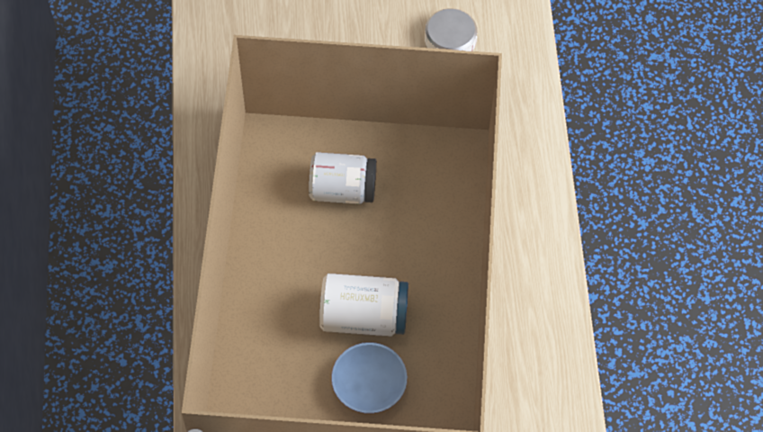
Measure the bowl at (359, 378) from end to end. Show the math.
Actual size ≈ 10.8 cm
Opposite edges: (332, 378), (406, 378)
Size in pixels = 406 - 332 = 74 px
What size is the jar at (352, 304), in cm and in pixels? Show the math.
Actual size ≈ 12.5 cm
Opposite edges: (320, 302), (405, 308)
Size in pixels = √((405 - 320)² + (308 - 302)²) = 85 px
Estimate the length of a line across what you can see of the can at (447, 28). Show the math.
Actual size ≈ 8.3 cm
Opposite edges: (426, 27), (477, 30)
Size in pixels = √((477 - 426)² + (30 - 27)²) = 51 px
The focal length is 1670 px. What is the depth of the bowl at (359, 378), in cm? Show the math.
Distance from the camera = focal length · actual size / size in pixels = 1670 · 10.8 / 74 = 243.7 cm
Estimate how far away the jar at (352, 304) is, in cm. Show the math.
Distance from the camera = focal length · actual size / size in pixels = 1670 · 12.5 / 85 = 245.6 cm
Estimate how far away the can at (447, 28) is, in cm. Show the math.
Distance from the camera = focal length · actual size / size in pixels = 1670 · 8.3 / 51 = 271.8 cm
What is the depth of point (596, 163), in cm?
354.4
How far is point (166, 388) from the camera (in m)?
3.297
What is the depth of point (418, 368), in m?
2.471
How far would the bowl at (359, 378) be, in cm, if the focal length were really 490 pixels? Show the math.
Distance from the camera = focal length · actual size / size in pixels = 490 · 10.8 / 74 = 71.5 cm
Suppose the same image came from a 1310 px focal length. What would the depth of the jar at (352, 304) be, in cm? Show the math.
Distance from the camera = focal length · actual size / size in pixels = 1310 · 12.5 / 85 = 192.6 cm
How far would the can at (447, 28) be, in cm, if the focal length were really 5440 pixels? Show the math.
Distance from the camera = focal length · actual size / size in pixels = 5440 · 8.3 / 51 = 885.3 cm
